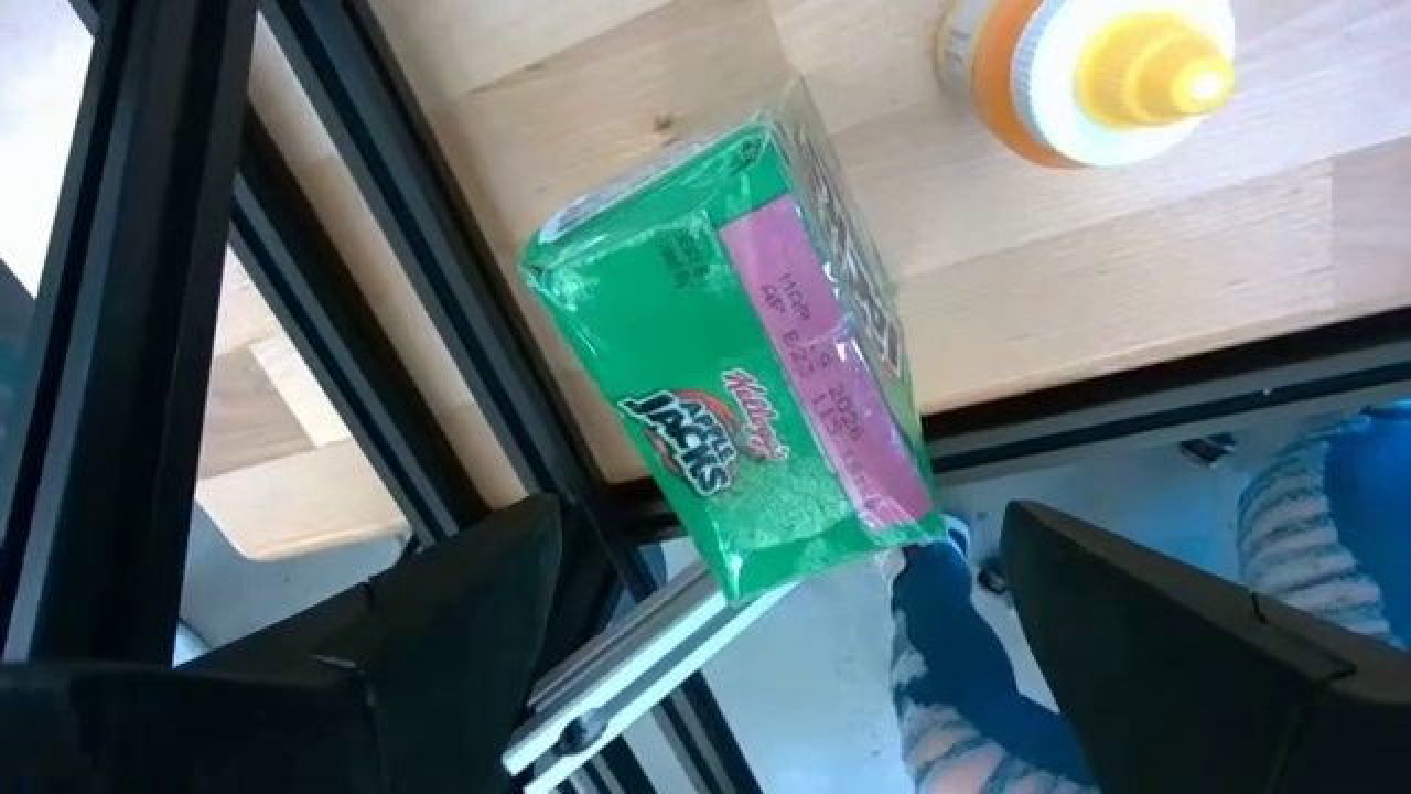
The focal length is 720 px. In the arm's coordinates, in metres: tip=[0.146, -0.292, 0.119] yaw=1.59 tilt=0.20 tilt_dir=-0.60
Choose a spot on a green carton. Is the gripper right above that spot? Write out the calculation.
Green carton: pixel (739, 378)
Where the gripper would land: (779, 510)
Offset right in the image: about -0.007 m
Offset up in the image: about 0.023 m
Image right, in the arm's axes = (cos(yaw), sin(yaw)) = (cos(1.59), sin(1.59)) = (-0.019, 1.000)
Image up, in the arm's axes = (-sin(yaw), cos(yaw)) = (-1.000, -0.019)
Move = offset right * image right + offset up * image up = -0.007 * (-0.019, 1.000) + 0.023 * (-1.000, -0.019) = (-0.023, -0.007) m
New position = tip + move = (0.146, -0.292) + (-0.023, -0.007) = (0.123, -0.299) m
Distance to move = sqrt((-0.023)^2 + (-0.007)^2) = 0.024 m
Lined up (within 0.02 m)? 0.024 >= 0.02, so no
